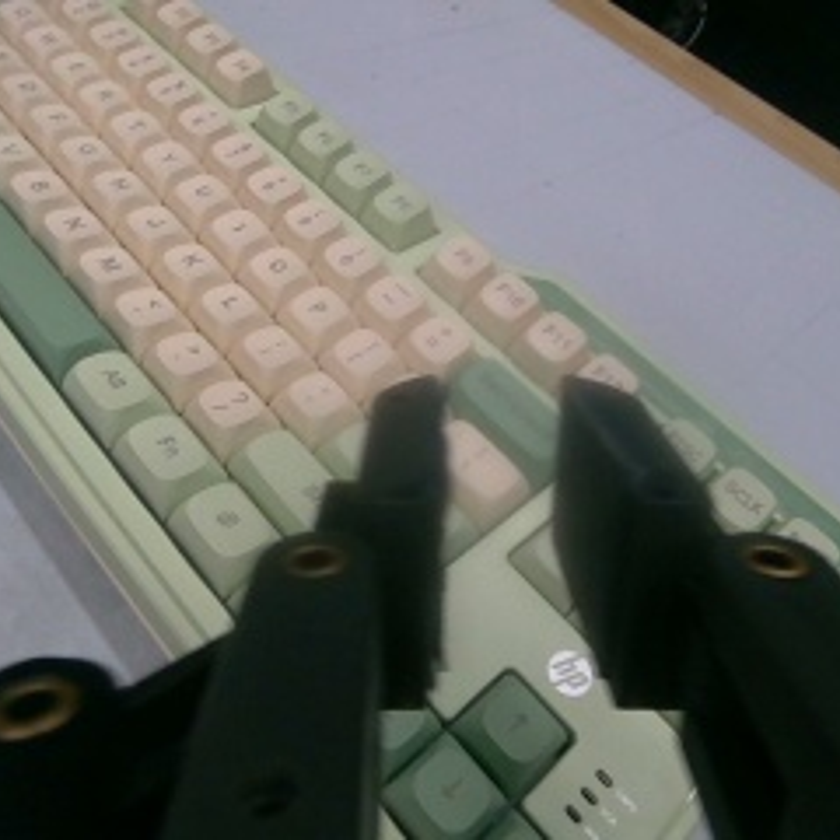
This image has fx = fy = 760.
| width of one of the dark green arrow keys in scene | 2.0 cm |
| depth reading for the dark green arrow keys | 15.0 cm |
